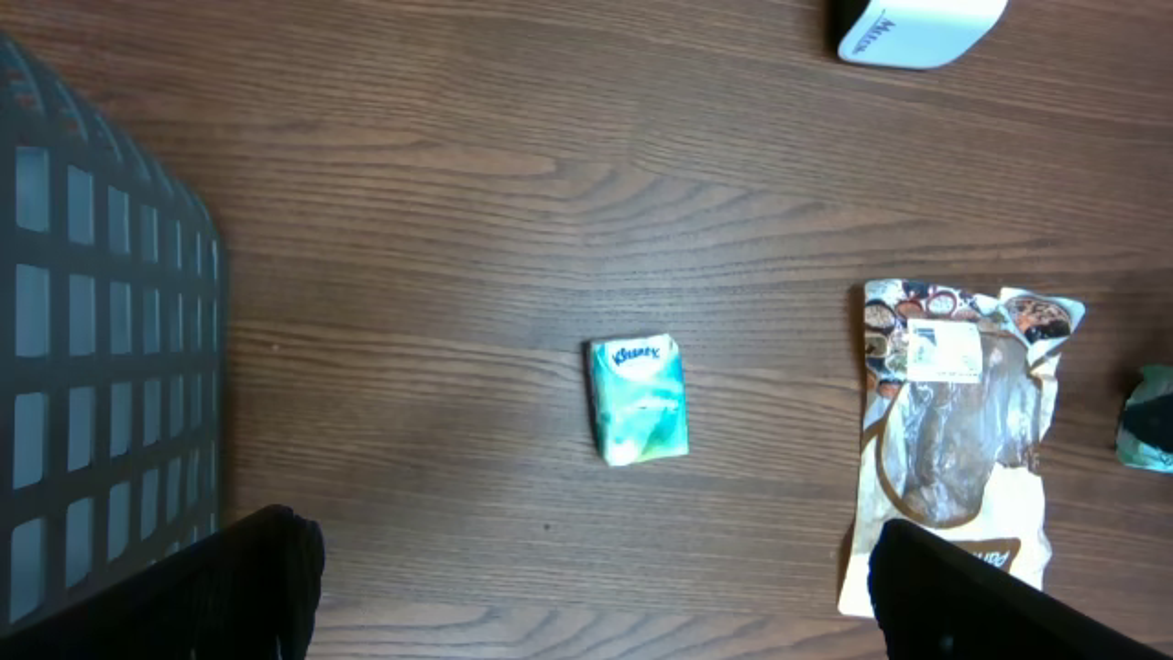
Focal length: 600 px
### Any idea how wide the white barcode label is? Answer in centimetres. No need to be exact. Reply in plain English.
I'd say 5 centimeters.

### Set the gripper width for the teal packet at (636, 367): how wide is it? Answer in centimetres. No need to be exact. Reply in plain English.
About 5 centimeters across.

